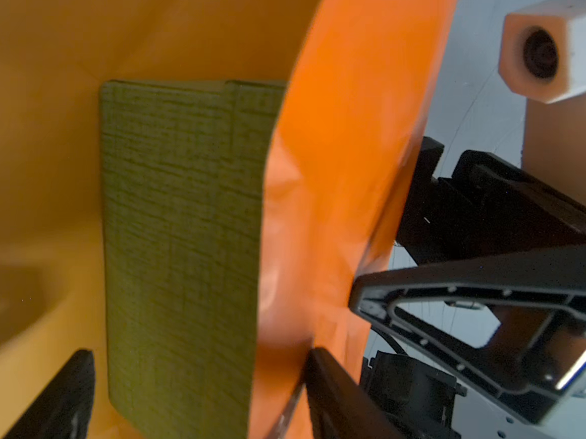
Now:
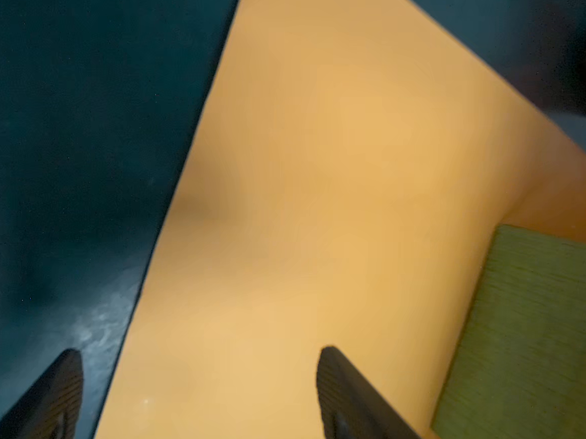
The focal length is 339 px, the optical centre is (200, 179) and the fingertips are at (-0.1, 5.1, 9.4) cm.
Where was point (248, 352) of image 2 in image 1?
out of view
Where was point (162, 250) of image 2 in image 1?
out of view
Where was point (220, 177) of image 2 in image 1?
out of view
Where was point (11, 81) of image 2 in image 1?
out of view
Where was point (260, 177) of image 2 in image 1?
out of view
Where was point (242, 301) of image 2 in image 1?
out of view
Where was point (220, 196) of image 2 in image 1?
out of view
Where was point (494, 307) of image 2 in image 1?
[117, 232]
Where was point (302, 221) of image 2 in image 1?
out of view
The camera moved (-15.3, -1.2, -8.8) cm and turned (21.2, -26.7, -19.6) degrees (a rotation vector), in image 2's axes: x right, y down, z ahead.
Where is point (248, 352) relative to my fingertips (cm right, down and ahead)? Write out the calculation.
Same point in image 1: out of view, so can't triangulate
Depth ~ 14.3 cm
Right of the camera ~ 2.0 cm
Down from the camera ~ 6.8 cm
Offset = (right, down, depth) - fingertips = (2.0, 6.8, 14.3) - (-0.1, 5.1, 9.4) = (2.1, 1.7, 4.9) cm
Would the fingertips close on that exact spot? no
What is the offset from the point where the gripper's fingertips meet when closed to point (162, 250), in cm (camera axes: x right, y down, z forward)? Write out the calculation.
Same point in image 1: out of view, so can't triangulate
Depth ~ 12.3 cm
Right of the camera ~ -1.4 cm
Down from the camera ~ 2.4 cm
Offset = (right, down, depth) - fingertips = (-1.4, 2.4, 12.3) - (-0.1, 5.1, 9.4) = (-1.3, -2.7, 2.9) cm
Would the fingertips close on that exact spot? no
